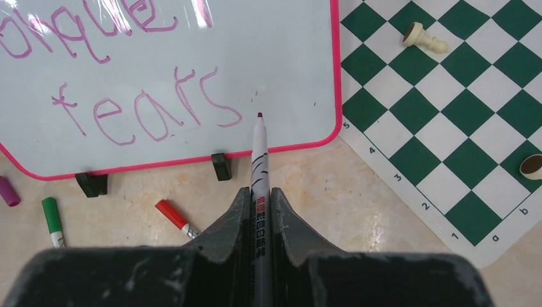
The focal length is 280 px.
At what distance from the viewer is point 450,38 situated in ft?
0.962

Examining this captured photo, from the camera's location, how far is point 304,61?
224 mm

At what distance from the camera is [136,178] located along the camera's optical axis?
31.7cm

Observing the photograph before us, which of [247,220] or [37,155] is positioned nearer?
[247,220]

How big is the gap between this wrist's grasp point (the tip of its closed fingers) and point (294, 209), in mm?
144

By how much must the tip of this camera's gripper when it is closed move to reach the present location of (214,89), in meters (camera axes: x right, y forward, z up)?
(-0.046, 0.092, 0.078)

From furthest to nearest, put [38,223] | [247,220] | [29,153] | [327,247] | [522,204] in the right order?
[38,223] → [29,153] → [522,204] → [247,220] → [327,247]

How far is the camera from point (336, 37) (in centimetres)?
21.3

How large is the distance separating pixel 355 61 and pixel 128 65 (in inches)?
8.92

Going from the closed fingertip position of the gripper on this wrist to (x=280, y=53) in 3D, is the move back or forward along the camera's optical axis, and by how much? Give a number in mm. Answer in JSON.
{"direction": "forward", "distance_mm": 72}

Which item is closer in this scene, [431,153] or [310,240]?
[310,240]

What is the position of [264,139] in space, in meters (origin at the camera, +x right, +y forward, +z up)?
(-0.004, 0.164, 0.009)

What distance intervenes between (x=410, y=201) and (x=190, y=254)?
0.281 metres

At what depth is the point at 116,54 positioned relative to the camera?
22.3 centimetres

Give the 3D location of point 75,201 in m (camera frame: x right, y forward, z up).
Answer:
(-0.232, 0.323, -0.055)

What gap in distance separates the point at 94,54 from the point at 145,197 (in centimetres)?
15.8

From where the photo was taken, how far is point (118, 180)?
320 millimetres

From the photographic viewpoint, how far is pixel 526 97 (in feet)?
0.893

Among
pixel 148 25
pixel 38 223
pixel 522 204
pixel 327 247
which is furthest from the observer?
pixel 38 223

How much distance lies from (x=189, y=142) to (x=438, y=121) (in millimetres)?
254

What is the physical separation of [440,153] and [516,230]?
0.310 ft

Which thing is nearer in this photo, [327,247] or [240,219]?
[327,247]

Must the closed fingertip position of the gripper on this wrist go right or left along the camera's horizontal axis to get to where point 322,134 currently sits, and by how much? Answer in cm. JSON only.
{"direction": "right", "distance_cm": 5.4}

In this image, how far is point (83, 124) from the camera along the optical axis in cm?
26.5

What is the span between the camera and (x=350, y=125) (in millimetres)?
292

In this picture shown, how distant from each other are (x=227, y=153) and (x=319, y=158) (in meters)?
0.096

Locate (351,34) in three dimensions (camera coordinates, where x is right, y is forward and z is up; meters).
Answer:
(0.091, 0.310, 0.137)
